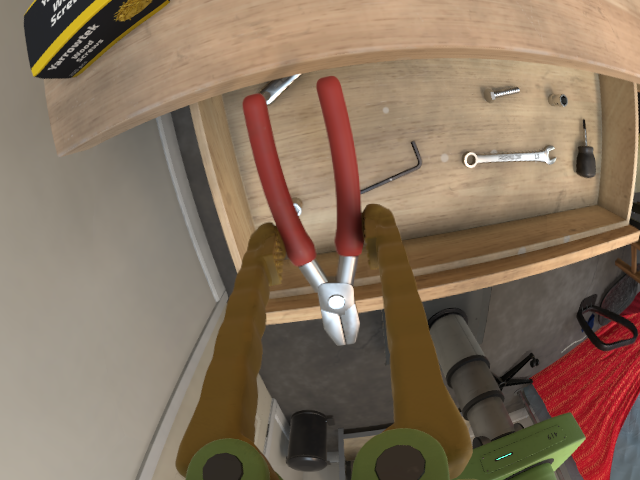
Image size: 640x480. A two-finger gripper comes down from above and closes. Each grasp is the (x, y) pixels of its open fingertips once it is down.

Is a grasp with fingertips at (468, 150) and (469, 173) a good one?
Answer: No

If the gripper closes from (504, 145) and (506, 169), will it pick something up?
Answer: Yes

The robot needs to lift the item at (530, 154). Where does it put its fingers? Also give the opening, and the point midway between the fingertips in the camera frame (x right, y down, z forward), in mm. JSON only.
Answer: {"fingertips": [[511, 143], [513, 170]], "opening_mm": 39, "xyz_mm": [270, -116, 330]}

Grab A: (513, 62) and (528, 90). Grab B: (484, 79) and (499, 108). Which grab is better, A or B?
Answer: B

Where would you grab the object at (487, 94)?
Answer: [[498, 81], [505, 104]]

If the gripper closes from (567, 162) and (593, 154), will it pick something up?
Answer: Yes

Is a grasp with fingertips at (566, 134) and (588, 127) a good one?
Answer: No

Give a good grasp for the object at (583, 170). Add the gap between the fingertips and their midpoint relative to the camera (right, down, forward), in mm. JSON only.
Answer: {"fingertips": [[572, 180], [591, 143]], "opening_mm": 76, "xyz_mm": [422, -126, 316]}

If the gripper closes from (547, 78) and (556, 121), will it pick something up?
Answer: Yes

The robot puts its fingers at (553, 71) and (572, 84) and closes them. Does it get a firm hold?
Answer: No

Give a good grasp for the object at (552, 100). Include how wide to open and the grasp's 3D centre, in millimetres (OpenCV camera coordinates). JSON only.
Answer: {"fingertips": [[552, 86], [555, 113]], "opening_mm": 39, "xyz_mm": [338, -202, 286]}

